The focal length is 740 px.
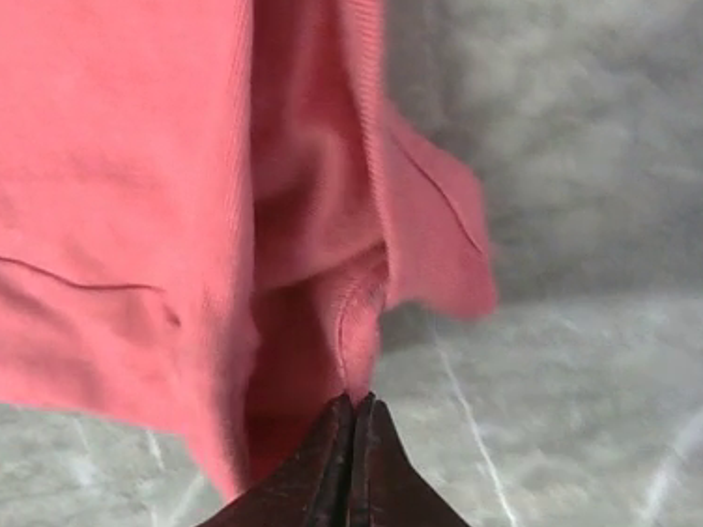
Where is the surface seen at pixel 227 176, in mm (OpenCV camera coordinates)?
(-25, -17, 152)

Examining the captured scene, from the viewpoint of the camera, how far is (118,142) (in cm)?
15.7

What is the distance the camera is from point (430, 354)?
17.6 cm

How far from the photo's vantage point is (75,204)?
0.167 metres

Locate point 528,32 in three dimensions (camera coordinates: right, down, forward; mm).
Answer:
(32, -41, 133)

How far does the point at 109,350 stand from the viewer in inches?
7.35

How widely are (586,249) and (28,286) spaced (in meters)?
0.131

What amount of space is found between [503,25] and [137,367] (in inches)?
4.71

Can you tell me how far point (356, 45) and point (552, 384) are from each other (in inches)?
3.56

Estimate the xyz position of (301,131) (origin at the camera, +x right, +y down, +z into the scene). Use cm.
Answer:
(-1.0, -2.6, 14.8)

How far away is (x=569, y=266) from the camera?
0.511 ft

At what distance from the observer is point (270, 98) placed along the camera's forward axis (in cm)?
14.5

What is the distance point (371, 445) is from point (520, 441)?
0.278ft

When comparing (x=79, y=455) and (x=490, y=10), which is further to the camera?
(x=79, y=455)

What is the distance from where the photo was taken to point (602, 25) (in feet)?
0.427

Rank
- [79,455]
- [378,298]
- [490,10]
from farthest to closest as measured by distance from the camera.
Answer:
[79,455], [378,298], [490,10]

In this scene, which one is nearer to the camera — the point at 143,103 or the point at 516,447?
the point at 143,103

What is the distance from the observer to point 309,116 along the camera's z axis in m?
0.146

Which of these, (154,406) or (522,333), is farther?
(154,406)

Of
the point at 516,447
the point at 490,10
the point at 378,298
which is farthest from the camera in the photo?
the point at 516,447

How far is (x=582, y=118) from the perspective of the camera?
0.139 m

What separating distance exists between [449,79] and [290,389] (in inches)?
3.14

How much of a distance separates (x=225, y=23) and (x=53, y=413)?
132mm
